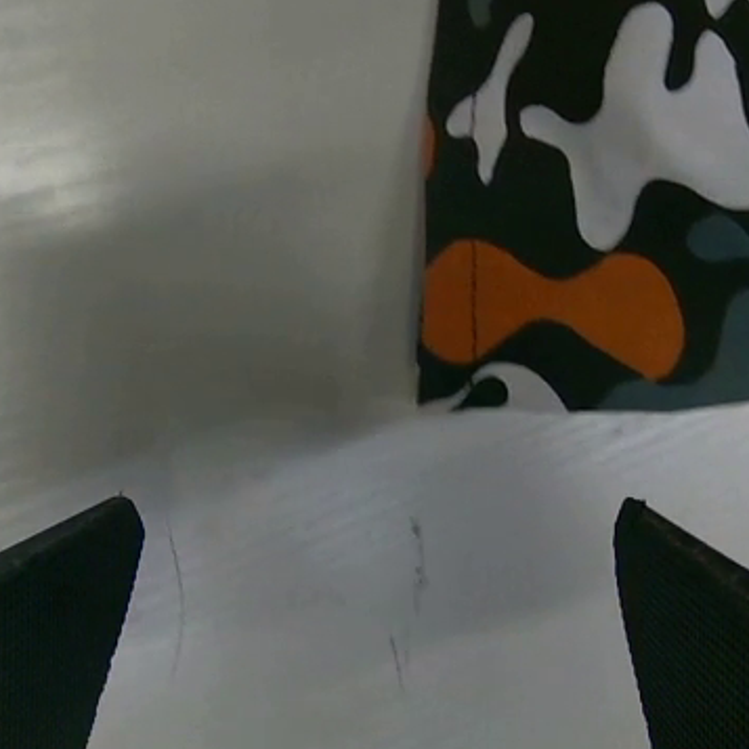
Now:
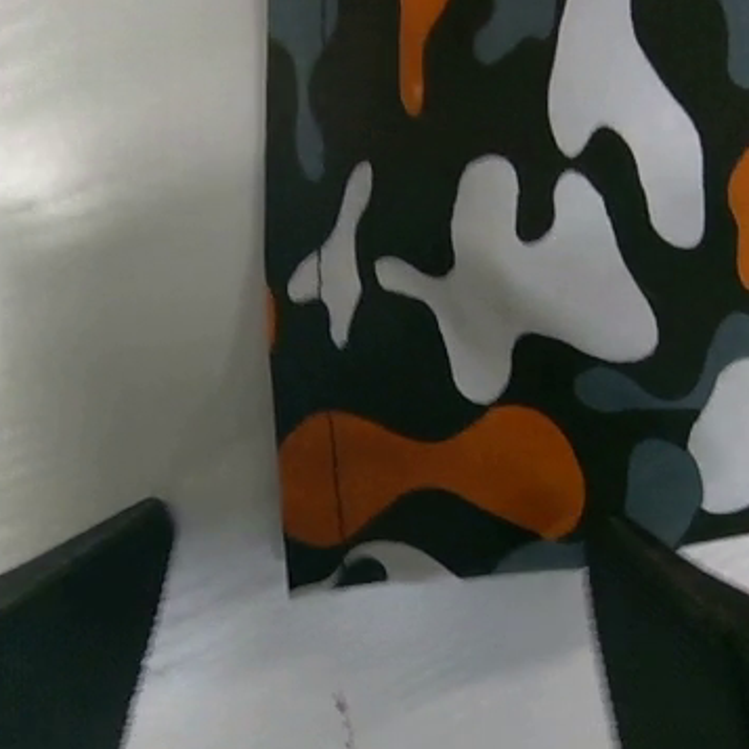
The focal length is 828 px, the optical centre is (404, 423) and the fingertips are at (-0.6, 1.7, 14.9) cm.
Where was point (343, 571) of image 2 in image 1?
[470, 388]
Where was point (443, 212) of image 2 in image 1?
[595, 60]
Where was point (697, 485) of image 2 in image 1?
out of view
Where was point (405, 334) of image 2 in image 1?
[541, 179]
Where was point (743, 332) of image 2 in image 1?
out of view
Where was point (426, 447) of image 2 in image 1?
[551, 283]
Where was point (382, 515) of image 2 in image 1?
[509, 339]
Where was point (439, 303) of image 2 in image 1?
[575, 151]
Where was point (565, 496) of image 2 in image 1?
[666, 342]
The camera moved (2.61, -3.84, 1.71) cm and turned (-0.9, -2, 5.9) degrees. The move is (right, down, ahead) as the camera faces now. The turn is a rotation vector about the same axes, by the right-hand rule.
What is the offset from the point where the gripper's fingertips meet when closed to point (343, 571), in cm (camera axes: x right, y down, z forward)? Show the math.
Match in image 1: (470, 388)
Lens distortion: small
Corrected for the turn = (470, 388) rotated by (0.9, 2, -5.9) degrees = (495, 367)
Parallax in y = 367 - 571 = -204 px
Pixels from centre = 367 - 423 = -56 px
Depth = (focal length × move down - pixels from centre × move ahead) / parallax = (828 × (-3.84) - (-56) × 1.71) / (-204) = (-3179.52 - (-95.76)) / (-204) = -3083.76 / (-204) = 15.1 cm
Right of the camera = (x - centre x) × depth / focal length = (343 - 404) × 15.1 / 828 = -1.1 cm
Down from the camera = (y - centre y) × depth / focal length = (571 - 423) × 15.1 / 828 = 2.7 cm
From the fingertips = (right, down, depth) - fingertips = (-1.1, 2.7, 15.1) - (-0.6, 1.7, 14.9) = (-0.5, 1.0, 0.2) cm
Would the fingertips close on that exact spot? yes
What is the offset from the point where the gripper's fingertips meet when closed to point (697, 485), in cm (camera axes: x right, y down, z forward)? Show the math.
Match in image 1: out of view, so can't triangulate
Estimated depth ≈ 15.7 cm
Right of the camera = (x - centre x) × depth / focal length = (697 - 404) × 15.7 / 828 = 5.6 cm
Down from the camera = (y - centre y) × depth / focal length = (485 - 423) × 15.7 / 828 = 1.2 cm
From the fingertips = (right, down, depth) - fingertips = (5.6, 1.2, 15.7) - (-0.6, 1.7, 14.9) = (6.2, -0.5, 0.8) cm
Would the fingertips close on that exact spot? no
